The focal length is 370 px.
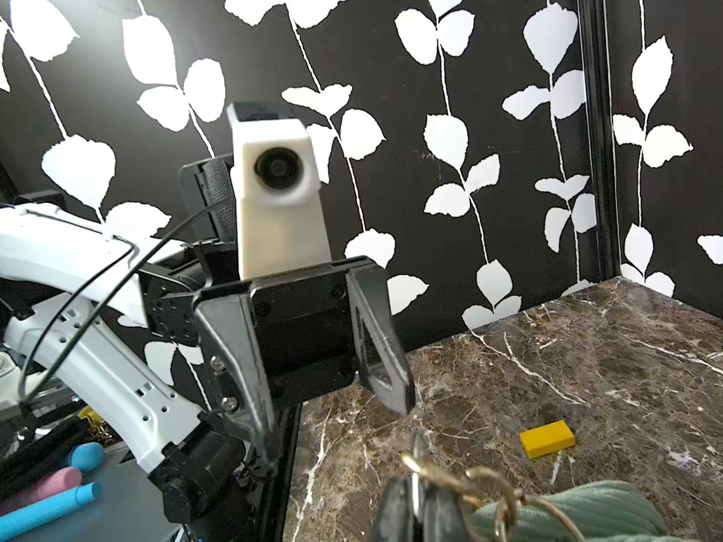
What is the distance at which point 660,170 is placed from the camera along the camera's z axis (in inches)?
22.02

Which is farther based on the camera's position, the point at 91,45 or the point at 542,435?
the point at 91,45

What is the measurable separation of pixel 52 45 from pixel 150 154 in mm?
173

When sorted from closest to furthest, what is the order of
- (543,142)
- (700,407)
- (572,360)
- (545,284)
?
(700,407), (572,360), (543,142), (545,284)

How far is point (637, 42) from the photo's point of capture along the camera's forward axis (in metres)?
0.545

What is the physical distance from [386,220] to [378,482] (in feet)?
1.376

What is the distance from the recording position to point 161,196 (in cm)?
68.0

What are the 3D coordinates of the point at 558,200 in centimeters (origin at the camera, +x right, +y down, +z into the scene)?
(40.9, -13.4, 71.0)

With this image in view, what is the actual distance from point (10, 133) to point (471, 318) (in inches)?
32.55

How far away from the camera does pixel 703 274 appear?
1.715ft

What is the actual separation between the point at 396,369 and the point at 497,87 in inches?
25.46

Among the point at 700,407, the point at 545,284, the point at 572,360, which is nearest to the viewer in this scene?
the point at 700,407

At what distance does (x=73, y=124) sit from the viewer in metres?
0.647

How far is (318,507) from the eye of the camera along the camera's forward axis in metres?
0.476

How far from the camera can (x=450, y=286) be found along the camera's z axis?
74.9cm

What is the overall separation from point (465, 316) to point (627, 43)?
0.538 metres

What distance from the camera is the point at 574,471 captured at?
1.252ft

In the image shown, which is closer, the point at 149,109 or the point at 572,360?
the point at 572,360

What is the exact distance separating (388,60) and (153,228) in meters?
0.485

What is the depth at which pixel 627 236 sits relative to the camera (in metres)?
0.677

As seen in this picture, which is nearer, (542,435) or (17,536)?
(542,435)

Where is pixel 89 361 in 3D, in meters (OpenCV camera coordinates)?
(-0.270, 0.087, 0.416)

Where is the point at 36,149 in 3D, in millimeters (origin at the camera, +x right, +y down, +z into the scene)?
(-494, -174, 655)
